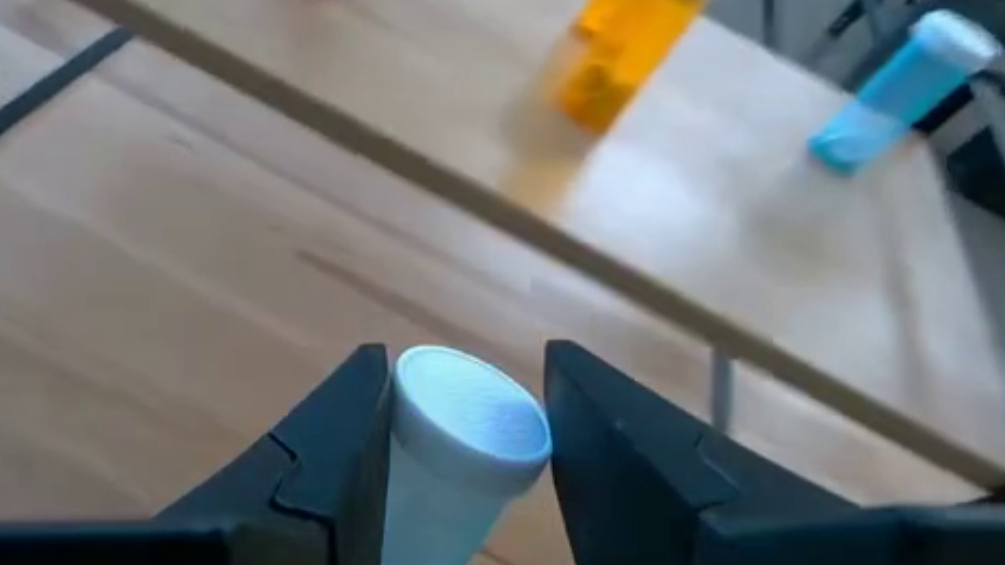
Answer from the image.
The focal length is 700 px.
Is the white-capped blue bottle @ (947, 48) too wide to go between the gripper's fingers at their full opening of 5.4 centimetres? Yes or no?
no
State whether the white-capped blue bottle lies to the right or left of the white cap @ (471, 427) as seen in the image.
right
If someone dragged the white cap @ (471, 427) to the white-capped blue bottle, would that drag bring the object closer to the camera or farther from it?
farther
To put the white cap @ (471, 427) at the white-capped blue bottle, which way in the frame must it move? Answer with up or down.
up
